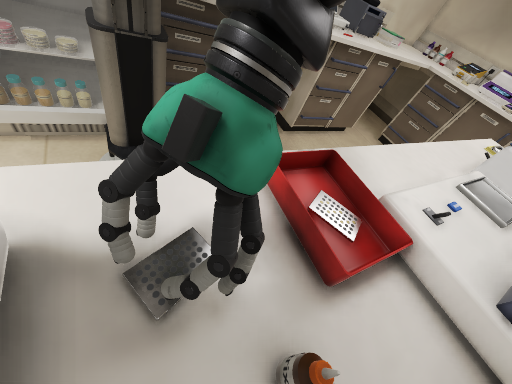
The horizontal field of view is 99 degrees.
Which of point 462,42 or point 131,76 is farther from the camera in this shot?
point 462,42

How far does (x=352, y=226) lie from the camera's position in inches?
13.76

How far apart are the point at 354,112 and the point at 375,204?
7.848 ft

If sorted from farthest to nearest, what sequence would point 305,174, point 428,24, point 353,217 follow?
point 428,24 → point 305,174 → point 353,217

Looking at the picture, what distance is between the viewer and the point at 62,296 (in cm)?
19.0

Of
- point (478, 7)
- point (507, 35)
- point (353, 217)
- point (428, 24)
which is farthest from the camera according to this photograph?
point (428, 24)

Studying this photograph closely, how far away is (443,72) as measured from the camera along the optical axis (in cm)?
221.9

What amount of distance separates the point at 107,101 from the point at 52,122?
0.471 meters

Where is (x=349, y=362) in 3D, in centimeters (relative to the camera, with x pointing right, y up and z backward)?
(9.8, -17.8, -23.1)

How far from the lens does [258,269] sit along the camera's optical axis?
0.263m

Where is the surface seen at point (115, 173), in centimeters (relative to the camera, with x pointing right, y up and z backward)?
(-10.0, 1.3, -15.6)

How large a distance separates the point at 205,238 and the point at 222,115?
0.585ft

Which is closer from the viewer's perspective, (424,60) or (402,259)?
(402,259)

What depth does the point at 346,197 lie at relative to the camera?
401mm

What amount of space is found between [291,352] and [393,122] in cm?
308.7

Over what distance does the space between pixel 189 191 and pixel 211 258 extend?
168 mm

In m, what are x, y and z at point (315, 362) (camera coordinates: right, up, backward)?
(0.045, -0.130, -0.168)

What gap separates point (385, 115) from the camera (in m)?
3.383

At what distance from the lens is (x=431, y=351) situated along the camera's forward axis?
0.269 metres

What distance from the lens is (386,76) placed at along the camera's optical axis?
215.5cm

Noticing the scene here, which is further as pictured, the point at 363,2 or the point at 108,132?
the point at 363,2

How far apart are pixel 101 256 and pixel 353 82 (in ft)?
7.708

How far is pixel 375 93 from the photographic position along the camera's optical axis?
7.522ft
